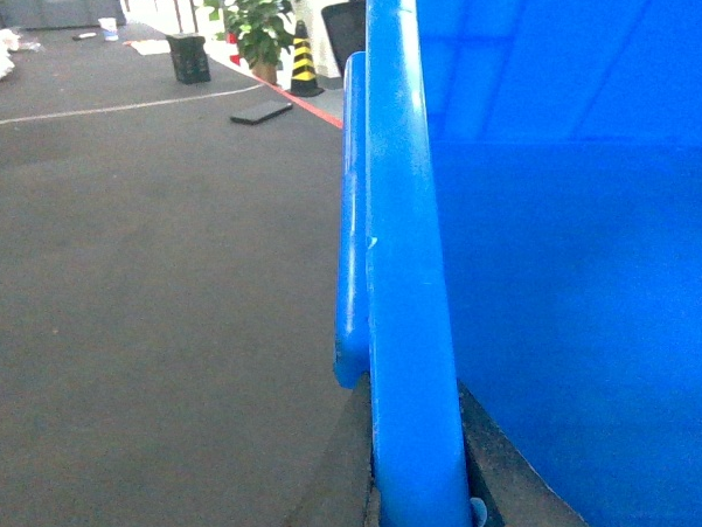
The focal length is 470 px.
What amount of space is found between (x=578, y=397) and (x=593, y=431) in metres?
0.017

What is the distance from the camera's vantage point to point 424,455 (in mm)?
73

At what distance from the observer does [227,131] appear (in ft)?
3.518

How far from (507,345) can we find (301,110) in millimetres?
1040

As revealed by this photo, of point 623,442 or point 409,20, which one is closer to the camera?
point 409,20

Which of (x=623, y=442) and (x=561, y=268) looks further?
(x=561, y=268)

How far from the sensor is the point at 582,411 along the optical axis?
0.233 metres

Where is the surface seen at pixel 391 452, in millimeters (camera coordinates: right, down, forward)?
(6, 30, 73)

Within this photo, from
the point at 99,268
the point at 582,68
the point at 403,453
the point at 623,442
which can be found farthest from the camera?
the point at 99,268

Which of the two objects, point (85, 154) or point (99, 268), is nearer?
point (99, 268)

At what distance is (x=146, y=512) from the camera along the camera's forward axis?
13.64 inches

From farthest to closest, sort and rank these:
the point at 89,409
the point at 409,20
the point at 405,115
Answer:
the point at 89,409 > the point at 409,20 > the point at 405,115

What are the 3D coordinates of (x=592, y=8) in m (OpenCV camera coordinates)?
(0.118, -0.125, 0.231)

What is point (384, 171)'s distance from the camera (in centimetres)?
10.8

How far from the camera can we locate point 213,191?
32.94 inches

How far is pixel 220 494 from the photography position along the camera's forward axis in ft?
1.167

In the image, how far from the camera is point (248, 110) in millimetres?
1147

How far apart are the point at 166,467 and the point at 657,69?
1.435ft

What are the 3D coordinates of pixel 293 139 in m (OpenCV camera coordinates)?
(-0.122, -0.267, 1.029)

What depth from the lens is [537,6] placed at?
229mm

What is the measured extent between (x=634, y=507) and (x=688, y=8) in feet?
0.794

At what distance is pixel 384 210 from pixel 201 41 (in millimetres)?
1476

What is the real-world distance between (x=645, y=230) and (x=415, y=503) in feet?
0.937
